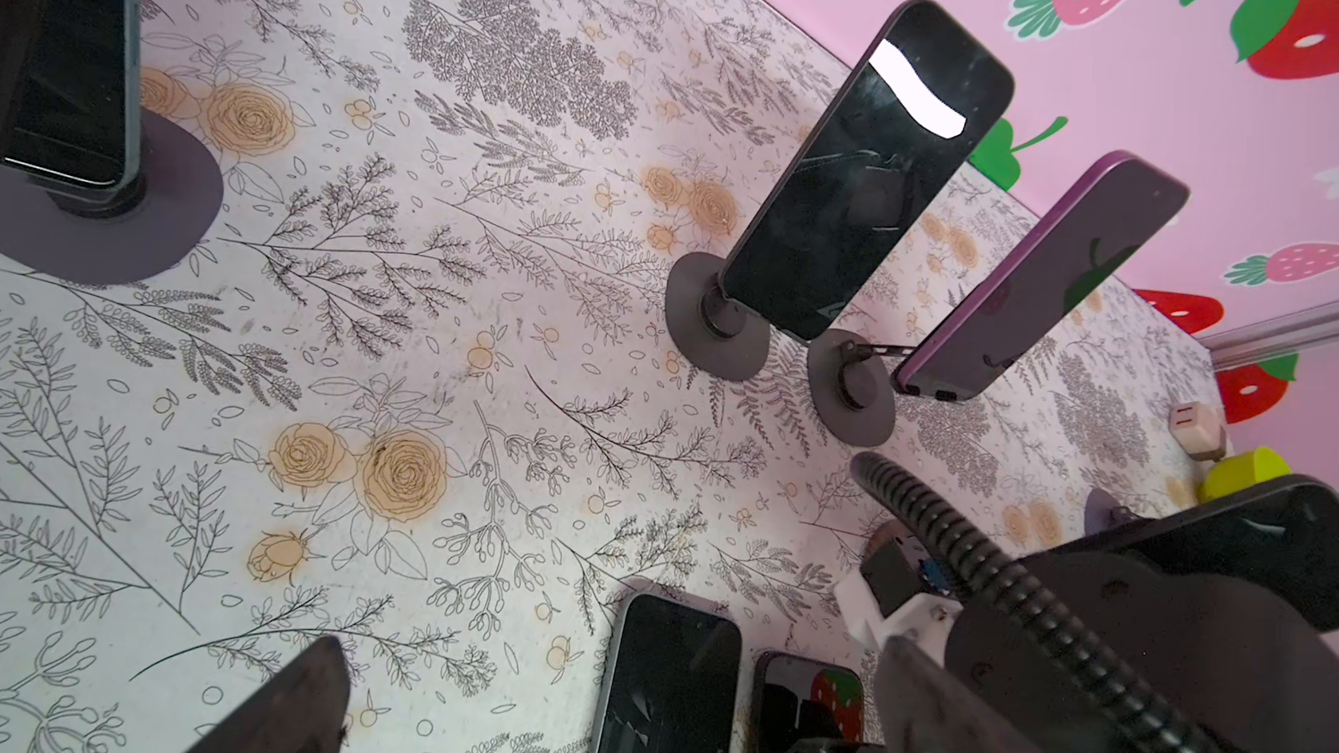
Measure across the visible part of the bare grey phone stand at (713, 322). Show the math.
Physical size ≈ 8.5 cm
Edges: (673, 266), (751, 376)
Size in the image = √((751 - 673)² + (376 - 266)²) = 135 px
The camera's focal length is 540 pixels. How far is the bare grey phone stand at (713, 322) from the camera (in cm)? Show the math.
Distance from the camera = focal length · physical size / size in the image = 540 · 8.5 / 135 = 34.0 cm
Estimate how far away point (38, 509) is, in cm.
19.5
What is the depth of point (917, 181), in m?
0.264
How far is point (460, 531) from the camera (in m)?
0.253
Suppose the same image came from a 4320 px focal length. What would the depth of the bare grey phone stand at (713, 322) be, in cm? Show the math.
Distance from the camera = focal length · physical size / size in the image = 4320 · 8.5 / 135 = 272.0 cm
